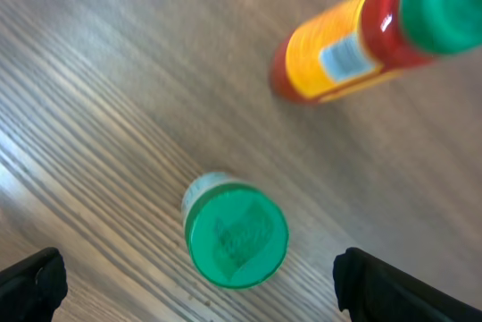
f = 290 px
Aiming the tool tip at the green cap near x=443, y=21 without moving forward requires 9.2 cm to the right and 7.2 cm up.
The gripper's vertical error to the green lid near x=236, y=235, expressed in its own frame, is 5.0 cm down.
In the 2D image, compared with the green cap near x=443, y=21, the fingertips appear lower.
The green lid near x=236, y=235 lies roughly 9.1 cm from the fingertips.
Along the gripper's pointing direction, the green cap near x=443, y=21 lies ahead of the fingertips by 5.1 cm.
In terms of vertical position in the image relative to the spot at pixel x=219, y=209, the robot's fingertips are further down.
